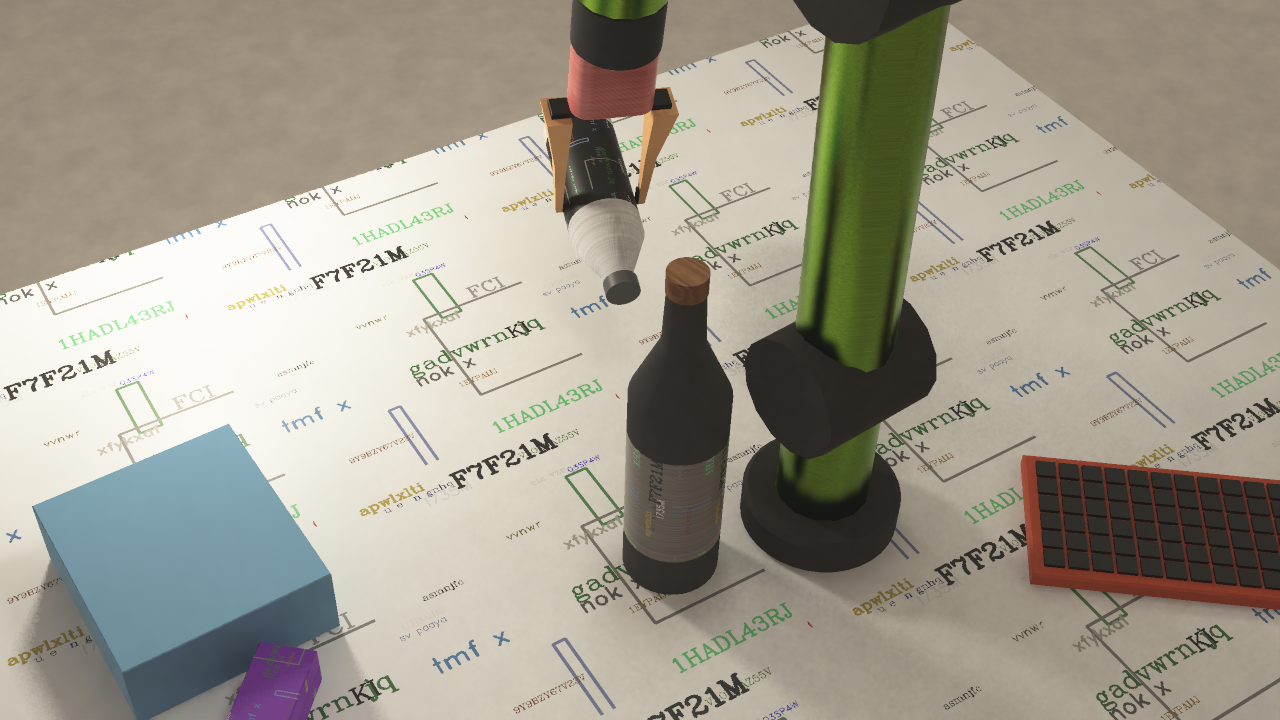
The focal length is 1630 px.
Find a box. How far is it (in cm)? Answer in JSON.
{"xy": [186, 569], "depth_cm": 119.8}
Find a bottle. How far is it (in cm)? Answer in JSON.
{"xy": [602, 208], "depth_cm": 138.4}
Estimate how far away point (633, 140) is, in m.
1.694
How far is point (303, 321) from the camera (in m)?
1.484
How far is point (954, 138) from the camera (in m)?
1.712
